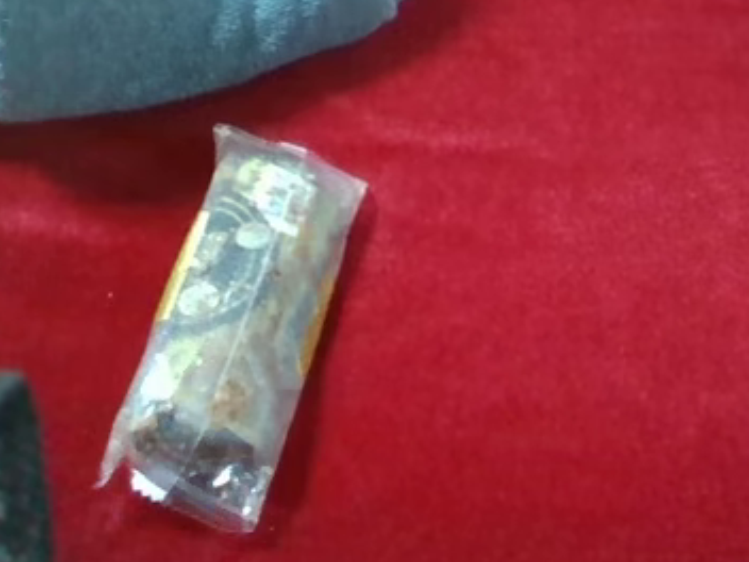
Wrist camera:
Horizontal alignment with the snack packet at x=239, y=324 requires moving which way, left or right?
My answer: left.

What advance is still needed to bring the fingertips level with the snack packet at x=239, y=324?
Looks like 25.0 cm.

